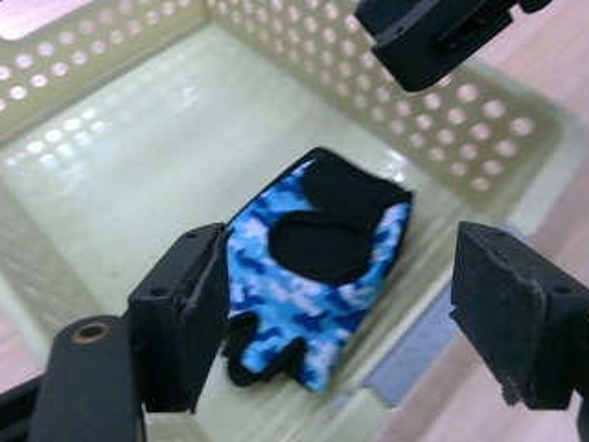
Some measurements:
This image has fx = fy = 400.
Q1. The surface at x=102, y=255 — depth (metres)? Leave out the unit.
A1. 0.234

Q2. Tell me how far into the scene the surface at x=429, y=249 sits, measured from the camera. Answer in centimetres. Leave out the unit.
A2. 22.7

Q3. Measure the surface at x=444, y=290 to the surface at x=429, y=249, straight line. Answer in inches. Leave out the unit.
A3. 4.0

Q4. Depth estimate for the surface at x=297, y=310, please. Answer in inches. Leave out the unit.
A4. 7.6

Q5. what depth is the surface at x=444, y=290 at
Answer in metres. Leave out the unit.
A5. 0.129

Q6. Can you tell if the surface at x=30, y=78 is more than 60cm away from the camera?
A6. No

